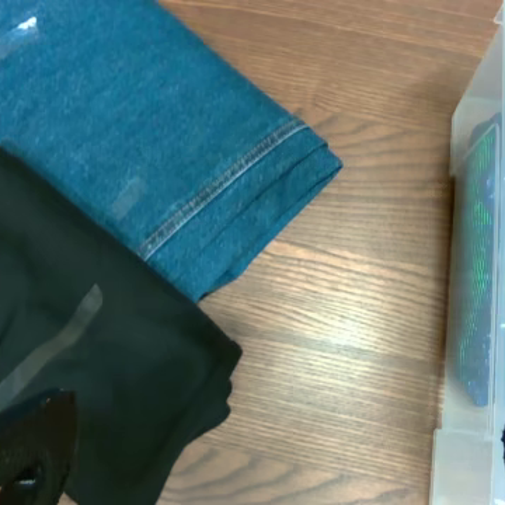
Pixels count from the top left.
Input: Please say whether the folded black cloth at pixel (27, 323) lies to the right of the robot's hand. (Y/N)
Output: N
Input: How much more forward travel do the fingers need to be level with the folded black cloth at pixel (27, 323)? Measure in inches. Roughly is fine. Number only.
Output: 7
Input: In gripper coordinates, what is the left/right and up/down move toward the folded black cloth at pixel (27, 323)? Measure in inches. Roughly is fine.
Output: left by 7, down by 4
